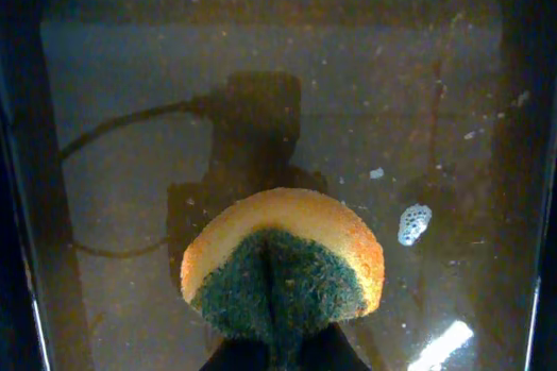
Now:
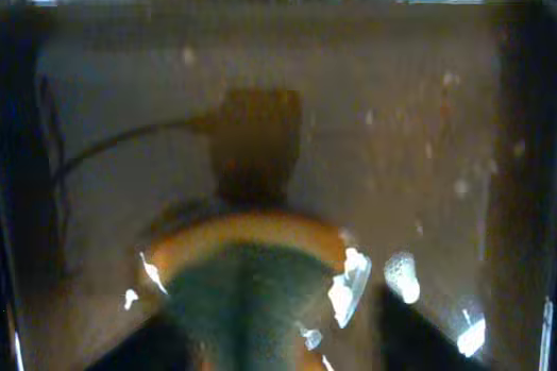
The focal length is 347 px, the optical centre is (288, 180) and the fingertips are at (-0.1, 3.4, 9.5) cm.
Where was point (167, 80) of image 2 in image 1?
[168, 61]
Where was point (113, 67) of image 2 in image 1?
[115, 46]
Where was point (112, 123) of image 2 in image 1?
[116, 104]
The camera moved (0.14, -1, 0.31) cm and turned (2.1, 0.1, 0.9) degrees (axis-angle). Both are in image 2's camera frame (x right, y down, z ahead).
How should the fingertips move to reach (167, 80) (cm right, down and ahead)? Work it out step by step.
Same point in image 1: (168, 61)
Lens distortion: small
Without the rotation = (168, 61) rotated by (-2.1, -0.1, -0.9) degrees = (167, 77)
Parallax in y = 77 - 80 = -3 px, too small to triangulate
Estimated depth: about 9.8 cm
Right of the camera = (x - centre x) * depth / focal length = (167 - 288) * 9.8 / 347 = -3.4 cm
Down from the camera = (y - centre y) * depth / focal length = (80 - 180) * 9.8 / 347 = -2.8 cm
Offset = (right, down, depth) - fingertips = (-3.4, -2.8, 9.8) - (-0.1, 3.4, 9.5) = (-3.3, -6.2, 0.3) cm
If I closed now, would that point be between the fingertips? no
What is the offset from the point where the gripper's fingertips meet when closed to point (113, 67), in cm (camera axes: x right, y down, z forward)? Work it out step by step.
Same point in image 1: (115, 46)
Lens distortion: small
Without the rotation = (115, 46) rotated by (-2.1, -0.1, -0.9) degrees = (115, 63)
Parallax in y = 63 - 67 = -4 px, too small to triangulate
Estimated depth: about 9.6 cm
Right of the camera = (x - centre x) * depth / focal length = (113 - 288) * 9.6 / 347 = -4.8 cm
Down from the camera = (y - centre y) * depth / focal length = (67 - 180) * 9.6 / 347 = -3.1 cm
Offset = (right, down, depth) - fingertips = (-4.8, -3.1, 9.6) - (-0.1, 3.4, 9.5) = (-4.7, -6.5, 0.1) cm
If I closed now, would that point be between the fingertips? no
